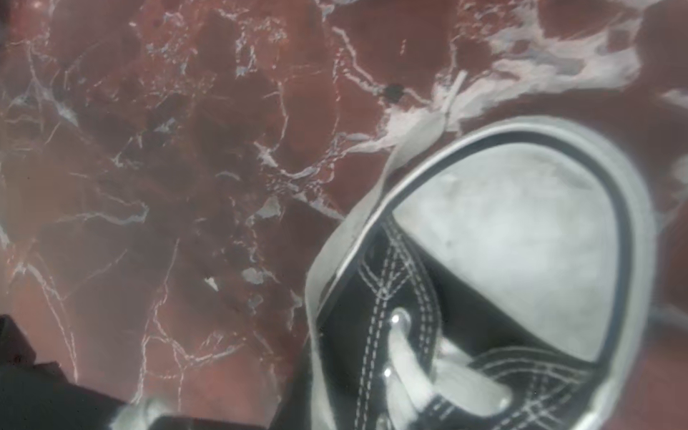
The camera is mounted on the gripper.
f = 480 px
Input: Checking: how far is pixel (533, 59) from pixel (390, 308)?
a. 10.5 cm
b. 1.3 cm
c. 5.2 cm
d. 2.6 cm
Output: a
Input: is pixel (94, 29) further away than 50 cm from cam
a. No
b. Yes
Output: a
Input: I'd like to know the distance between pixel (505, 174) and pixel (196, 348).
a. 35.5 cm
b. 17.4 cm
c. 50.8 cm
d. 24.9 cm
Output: b
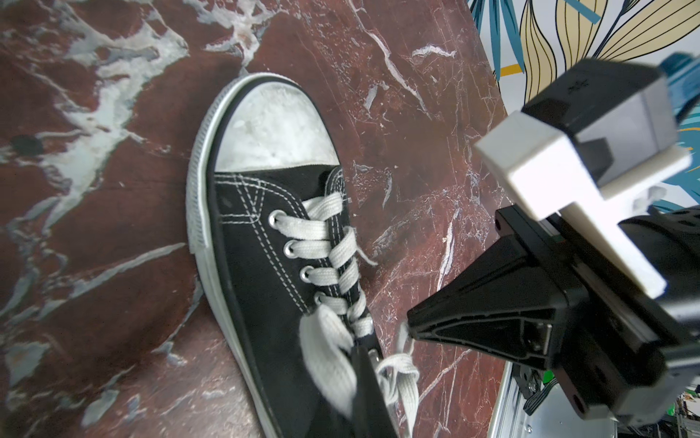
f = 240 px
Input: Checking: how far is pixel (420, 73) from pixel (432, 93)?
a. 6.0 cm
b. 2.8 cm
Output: b
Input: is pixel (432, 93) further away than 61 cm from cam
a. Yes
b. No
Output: b
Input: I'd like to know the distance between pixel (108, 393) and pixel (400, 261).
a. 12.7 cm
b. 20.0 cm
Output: b
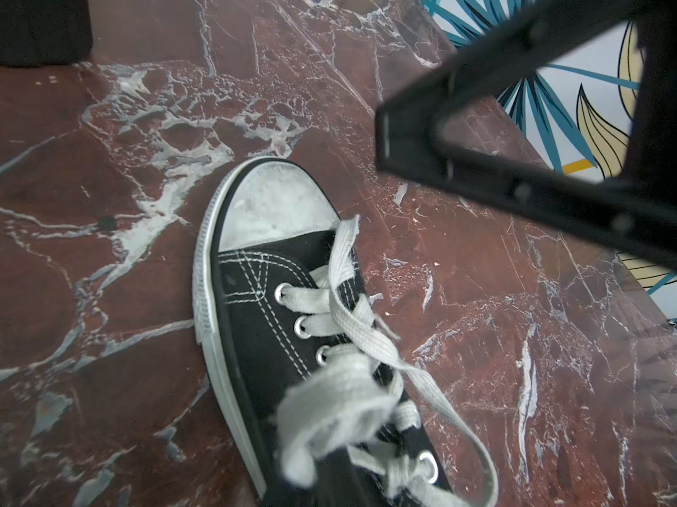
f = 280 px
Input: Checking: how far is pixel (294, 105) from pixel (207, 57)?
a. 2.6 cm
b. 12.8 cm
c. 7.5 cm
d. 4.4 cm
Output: c
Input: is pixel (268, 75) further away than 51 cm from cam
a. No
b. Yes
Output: a
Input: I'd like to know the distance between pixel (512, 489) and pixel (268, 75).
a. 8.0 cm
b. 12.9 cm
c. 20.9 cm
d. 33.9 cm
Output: d
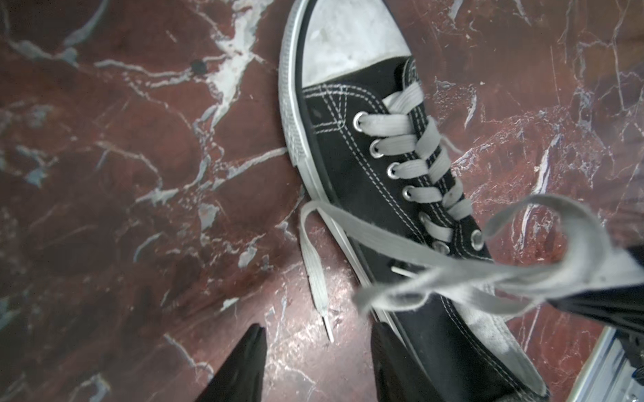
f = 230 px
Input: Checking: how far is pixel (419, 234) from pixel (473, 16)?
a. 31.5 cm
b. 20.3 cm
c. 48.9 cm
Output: b
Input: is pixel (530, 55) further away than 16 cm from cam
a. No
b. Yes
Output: b
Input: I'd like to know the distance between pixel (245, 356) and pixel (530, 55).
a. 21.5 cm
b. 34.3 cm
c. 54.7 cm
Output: b
